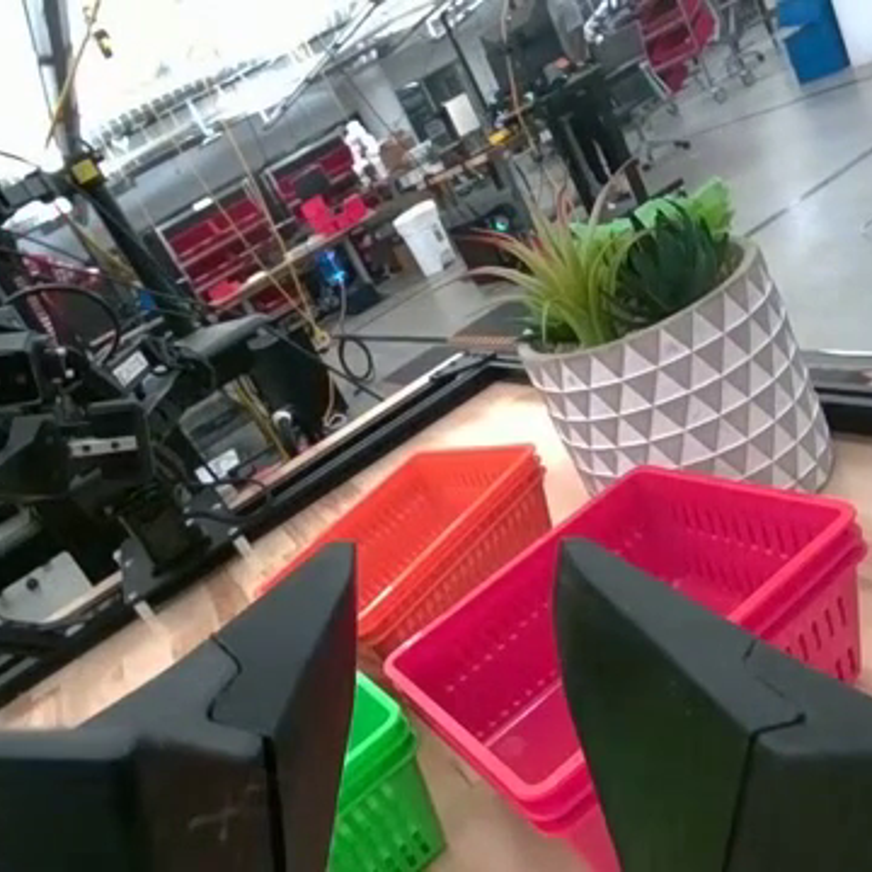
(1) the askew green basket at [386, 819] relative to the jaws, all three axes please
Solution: left 7 mm, down 183 mm, forward 131 mm
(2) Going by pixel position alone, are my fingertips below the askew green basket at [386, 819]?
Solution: no
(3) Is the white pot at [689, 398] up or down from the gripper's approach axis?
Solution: down
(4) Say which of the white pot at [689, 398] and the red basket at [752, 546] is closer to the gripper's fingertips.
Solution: the red basket
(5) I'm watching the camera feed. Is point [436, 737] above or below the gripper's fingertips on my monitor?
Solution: below
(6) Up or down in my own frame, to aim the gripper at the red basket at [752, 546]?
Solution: down
